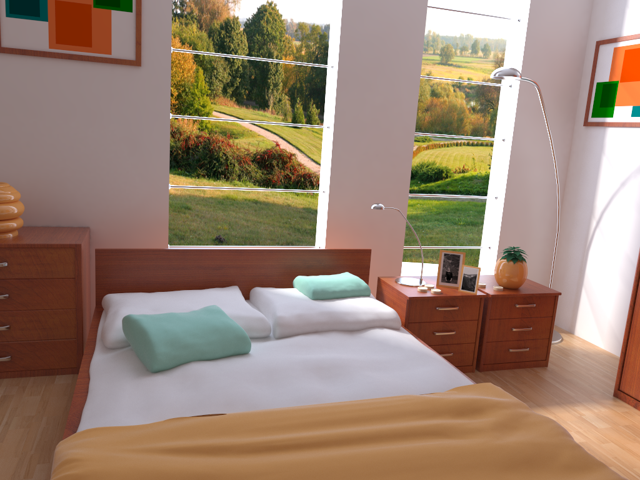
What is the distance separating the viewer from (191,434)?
1.54 metres

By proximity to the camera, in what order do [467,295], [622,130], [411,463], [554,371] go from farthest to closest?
[622,130] > [554,371] > [467,295] > [411,463]

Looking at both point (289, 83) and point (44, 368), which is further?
point (289, 83)

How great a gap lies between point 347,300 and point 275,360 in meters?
0.66

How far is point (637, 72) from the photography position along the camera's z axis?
3.15 m

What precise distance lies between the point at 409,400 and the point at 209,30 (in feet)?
13.1

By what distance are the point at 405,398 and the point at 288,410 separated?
1.29 ft

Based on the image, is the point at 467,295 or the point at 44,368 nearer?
the point at 44,368

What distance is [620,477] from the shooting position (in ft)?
4.87

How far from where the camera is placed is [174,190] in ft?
16.2

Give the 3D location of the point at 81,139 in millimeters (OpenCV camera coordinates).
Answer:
(-1185, -499, 2756)

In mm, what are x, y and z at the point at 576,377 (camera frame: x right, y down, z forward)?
(1358, 726, 2934)

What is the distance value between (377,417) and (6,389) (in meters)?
1.69

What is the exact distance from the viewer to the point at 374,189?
10.8 feet

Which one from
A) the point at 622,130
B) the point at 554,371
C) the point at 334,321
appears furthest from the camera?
the point at 622,130

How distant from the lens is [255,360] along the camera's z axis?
6.83 ft

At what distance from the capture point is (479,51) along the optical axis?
5.16 metres

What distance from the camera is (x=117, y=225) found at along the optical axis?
9.47 feet

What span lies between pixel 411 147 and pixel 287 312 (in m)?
1.40

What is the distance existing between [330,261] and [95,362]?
1370 millimetres

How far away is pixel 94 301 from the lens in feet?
9.62

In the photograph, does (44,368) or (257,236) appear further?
(257,236)

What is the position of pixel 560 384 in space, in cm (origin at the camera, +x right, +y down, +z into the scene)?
(123, 74, 284)
